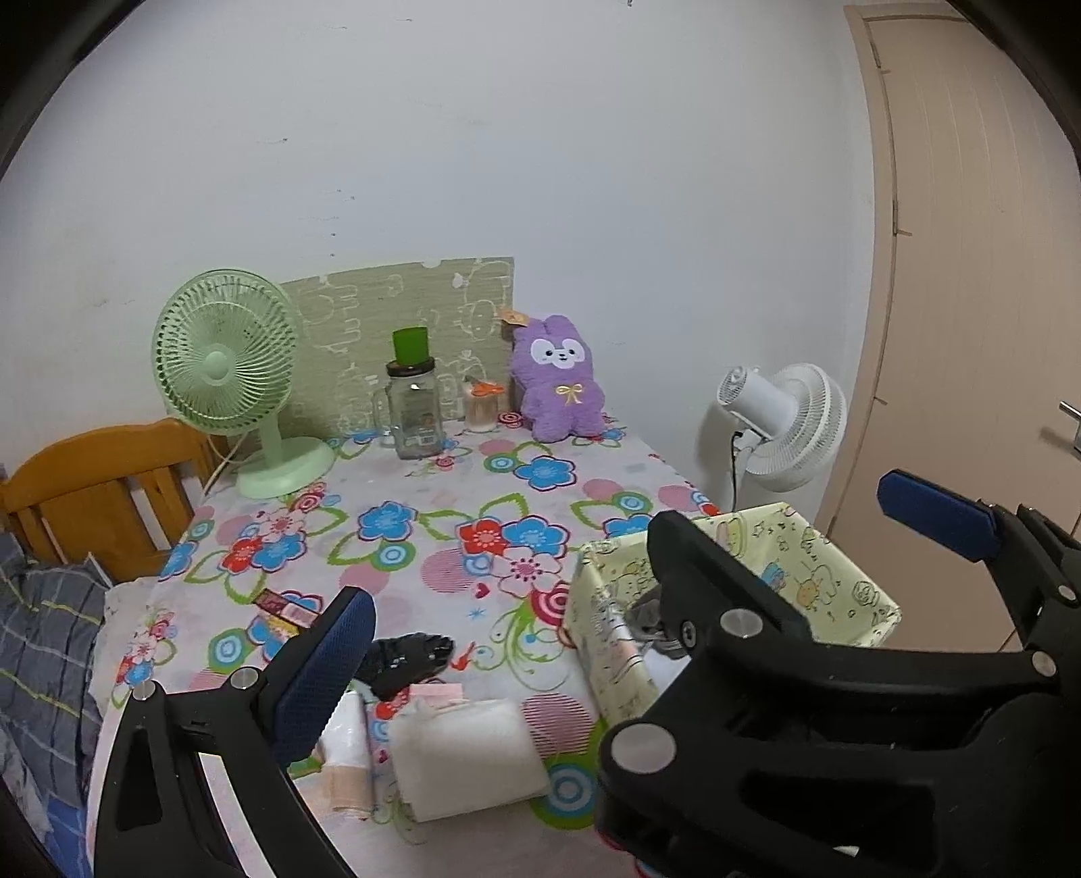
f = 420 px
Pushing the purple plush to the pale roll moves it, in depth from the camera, closer
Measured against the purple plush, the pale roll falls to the left in the image.
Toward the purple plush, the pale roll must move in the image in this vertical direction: up.
